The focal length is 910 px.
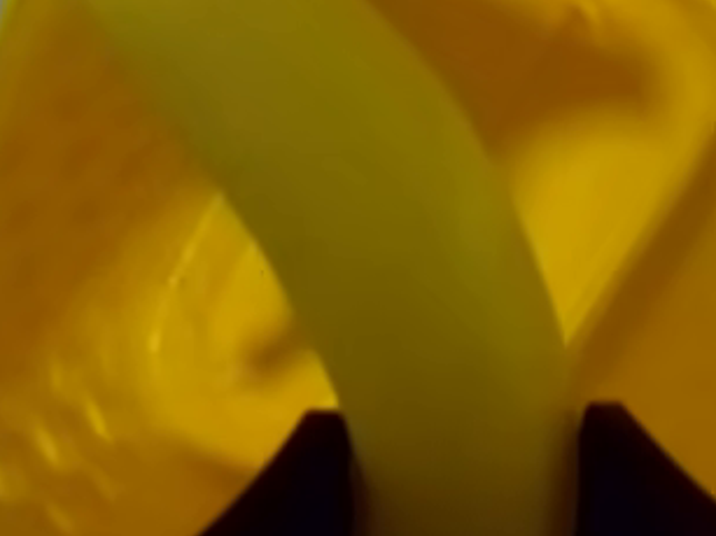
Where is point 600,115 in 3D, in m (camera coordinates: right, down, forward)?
(0.067, -0.043, 0.242)

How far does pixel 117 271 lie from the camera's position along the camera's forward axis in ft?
0.811

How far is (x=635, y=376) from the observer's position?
241mm

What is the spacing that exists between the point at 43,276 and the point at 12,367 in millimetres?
25

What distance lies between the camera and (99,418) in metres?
0.249

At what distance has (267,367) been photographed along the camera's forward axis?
266 mm

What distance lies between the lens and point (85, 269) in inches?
9.40

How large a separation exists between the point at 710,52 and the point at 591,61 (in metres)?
0.033

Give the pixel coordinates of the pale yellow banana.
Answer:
(344, 266)

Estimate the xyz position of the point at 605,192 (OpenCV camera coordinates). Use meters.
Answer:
(0.070, -0.022, 0.248)

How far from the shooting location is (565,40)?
238 mm

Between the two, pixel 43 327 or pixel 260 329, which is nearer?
pixel 43 327

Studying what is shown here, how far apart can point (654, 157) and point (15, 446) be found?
0.627ft

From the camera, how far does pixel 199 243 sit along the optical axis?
0.258m

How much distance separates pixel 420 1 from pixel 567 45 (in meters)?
0.042

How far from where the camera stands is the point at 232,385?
0.878 ft
